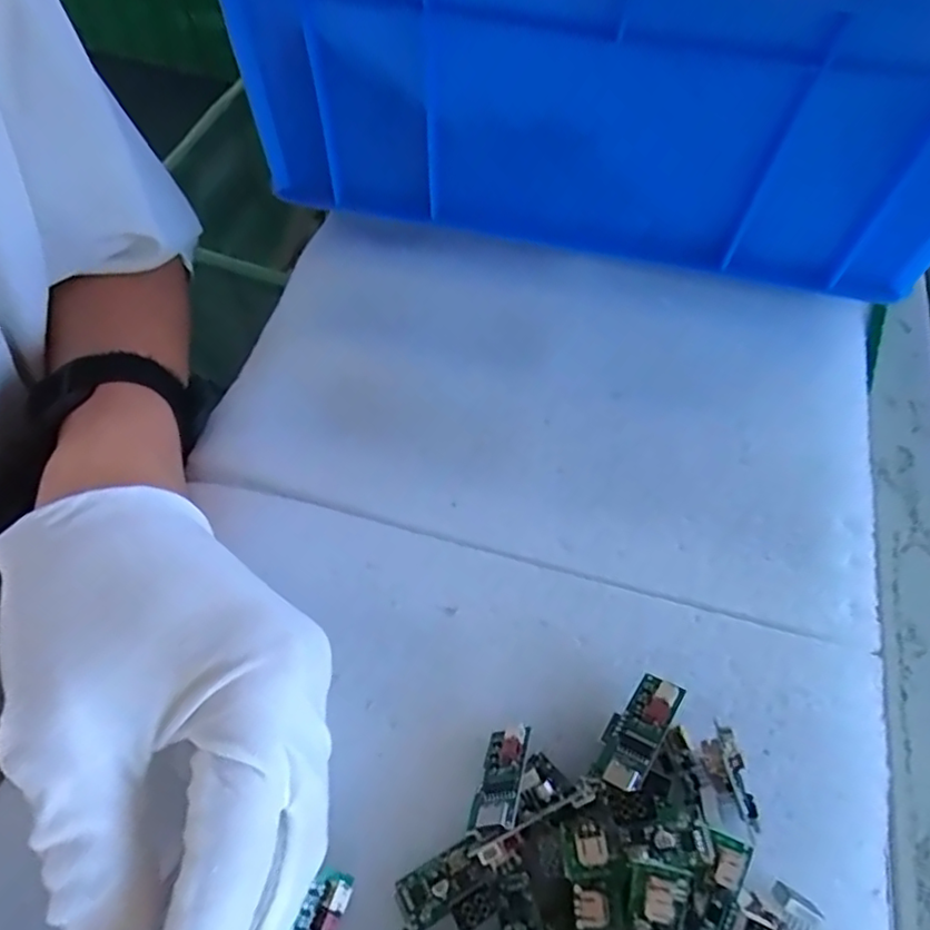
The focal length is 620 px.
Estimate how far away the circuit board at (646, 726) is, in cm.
19.6
